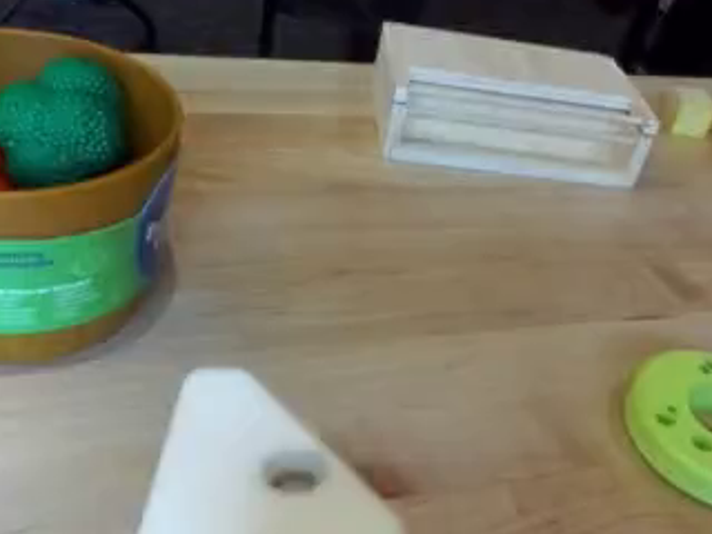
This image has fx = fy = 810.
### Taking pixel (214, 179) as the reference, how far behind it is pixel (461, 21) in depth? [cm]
254.1 cm

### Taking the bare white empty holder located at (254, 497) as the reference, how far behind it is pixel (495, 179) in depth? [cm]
39.9 cm

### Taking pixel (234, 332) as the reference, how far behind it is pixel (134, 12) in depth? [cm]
217.3 cm

